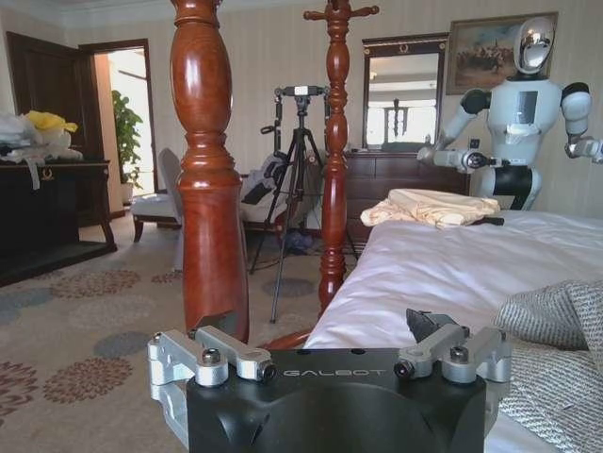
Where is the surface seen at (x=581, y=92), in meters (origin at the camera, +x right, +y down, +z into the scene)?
(1.203, -0.597, 1.595)

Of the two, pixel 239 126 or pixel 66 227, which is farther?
pixel 239 126

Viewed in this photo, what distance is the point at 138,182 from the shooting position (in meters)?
5.43

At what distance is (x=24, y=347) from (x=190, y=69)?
1.81 m

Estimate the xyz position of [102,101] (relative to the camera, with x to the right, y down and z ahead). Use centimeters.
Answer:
(-244.7, -157.4, 447.7)

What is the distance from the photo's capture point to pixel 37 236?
2967 millimetres

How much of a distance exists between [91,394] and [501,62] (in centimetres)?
367.8

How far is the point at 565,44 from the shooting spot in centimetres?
302.1

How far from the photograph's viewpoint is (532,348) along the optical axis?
403 millimetres

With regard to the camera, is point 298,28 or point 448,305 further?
point 298,28

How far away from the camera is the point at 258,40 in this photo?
368.7 centimetres

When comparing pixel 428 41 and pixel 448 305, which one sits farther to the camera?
pixel 428 41

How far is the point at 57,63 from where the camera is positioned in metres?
3.96

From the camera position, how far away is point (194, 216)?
50.1cm

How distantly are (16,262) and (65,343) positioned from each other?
4.620 ft

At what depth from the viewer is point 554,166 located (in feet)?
10.51

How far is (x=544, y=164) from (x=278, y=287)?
2.70m
